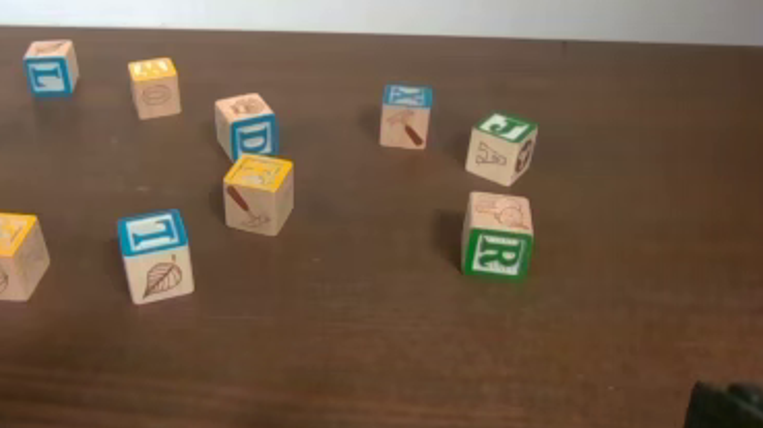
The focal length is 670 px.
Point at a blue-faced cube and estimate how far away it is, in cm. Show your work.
Pixel: (406, 100)
Opposite edges: (406, 85), (406, 147)
Apparent size = 147 − 85 = 62 px
Real size ≈ 4.0 cm
Depth = focal length × real size / apparent size = 670 × 4.0 / 62 = 43.2 cm
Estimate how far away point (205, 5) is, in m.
0.599
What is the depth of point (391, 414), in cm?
27.1
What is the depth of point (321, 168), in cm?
42.1
